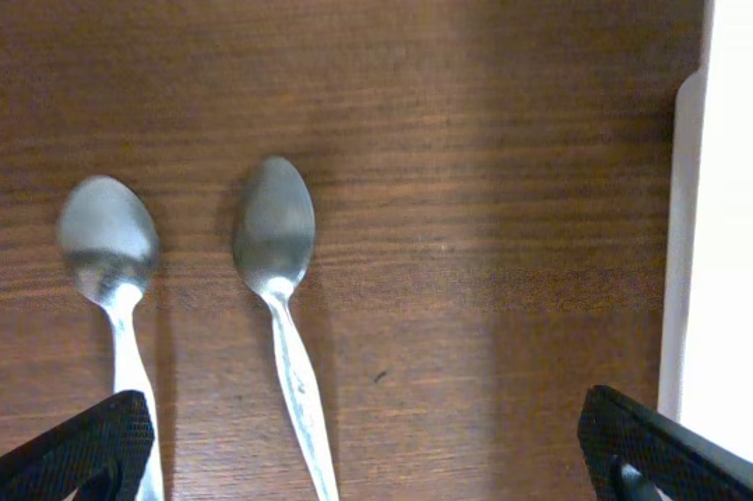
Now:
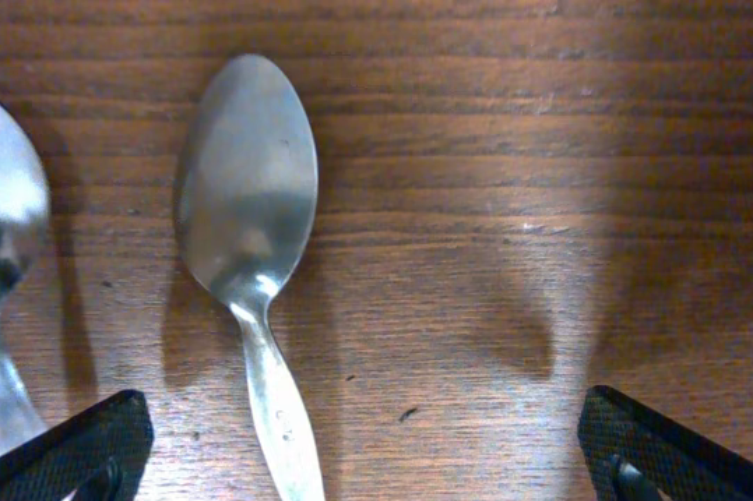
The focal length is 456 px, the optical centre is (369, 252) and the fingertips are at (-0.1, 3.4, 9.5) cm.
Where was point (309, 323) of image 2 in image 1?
[313, 316]
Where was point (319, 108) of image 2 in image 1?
[315, 183]
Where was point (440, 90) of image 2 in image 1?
[384, 170]
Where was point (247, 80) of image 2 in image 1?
[273, 172]
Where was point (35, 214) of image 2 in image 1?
[150, 252]
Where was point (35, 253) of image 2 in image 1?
[148, 276]
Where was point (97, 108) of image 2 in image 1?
[186, 189]
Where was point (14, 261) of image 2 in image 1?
[136, 280]
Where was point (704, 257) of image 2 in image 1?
[557, 262]
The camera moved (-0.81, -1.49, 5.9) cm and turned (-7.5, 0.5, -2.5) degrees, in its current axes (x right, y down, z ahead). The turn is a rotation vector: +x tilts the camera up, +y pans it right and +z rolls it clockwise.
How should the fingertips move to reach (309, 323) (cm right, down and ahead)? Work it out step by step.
Same point in image 1: (313, 316)
Lens distortion: small
With the camera's turn undone = (313, 316) rotated by (7.5, -0.5, 2.5) degrees = (308, 253)
Parallax in y = 253 − 323 = -70 px
Pixels from centre = 253 − 252 = 1 px
Depth = (focal length × move down − pixels from centre × move ahead) ÷ parallax = (456 × (-1.49) − 1 × 5.9) ÷ (-70) = (-679.44 − 5.9) ÷ (-70) = -685.34 ÷ (-70) = 9.8 cm
Right of the camera = (x − centre x) × depth ÷ focal length = (309 − 369) × 9.8 ÷ 456 = -1.3 cm
Down from the camera = (y − centre y) × depth ÷ focal length = (323 − 252) × 9.8 ÷ 456 = 1.5 cm
Offset = (right, down, depth) − fingertips = (-1.3, 1.5, 9.8) − (-0.1, 3.4, 9.5) = (-1.2, -1.9, 0.3) cm
Between the fingers? maybe
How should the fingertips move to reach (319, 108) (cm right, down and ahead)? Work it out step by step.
Same point in image 1: (315, 183)
Lens distortion: small, but the shift is too small to rely on once the turn is undone
Estimated depth ≈ 8.6 cm
Right of the camera = (x − centre x) × depth ÷ focal length = (319 − 369) × 8.6 ÷ 456 = -0.9 cm
Down from the camera = (y − centre y) × depth ÷ focal length = (108 − 252) × 8.6 ÷ 456 = -2.7 cm
Offset = (right, down, depth) − fingertips = (-0.9, -2.7, 8.6) − (-0.1, 3.4, 9.5) = (-0.8, -6.1, -0.9) cm
Between the fingers? no
